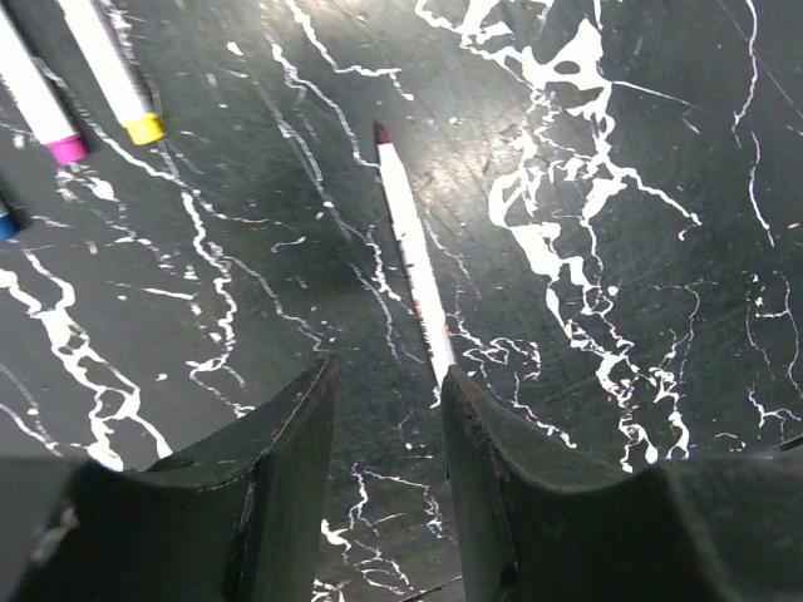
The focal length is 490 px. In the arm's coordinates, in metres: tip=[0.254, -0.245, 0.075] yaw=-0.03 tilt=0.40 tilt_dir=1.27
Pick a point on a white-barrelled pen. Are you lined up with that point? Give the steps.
White-barrelled pen: at (408, 231)
Where the gripper would land: (372, 283)
Error right in the image ≈ 0.013 m
Error up in the image ≈ 0.024 m
Image right, in the arm's axes = (cos(yaw), sin(yaw)) = (cos(-0.03), sin(-0.03)) = (1.000, -0.030)
Image up, in the arm's axes = (-sin(yaw), cos(yaw)) = (0.030, 1.000)
Move = error right × image right + error up × image up = 0.013 × (1.000, -0.030) + 0.024 × (0.030, 1.000) = (0.014, 0.024) m
Goal = tip + move = (0.254, -0.245) + (0.014, 0.024) = (0.268, -0.221) m
Length of the move = √(0.014² + 0.024²) = 0.028 m
Lined up (within 0.02 m)? 0.028 ≥ 0.02, so no
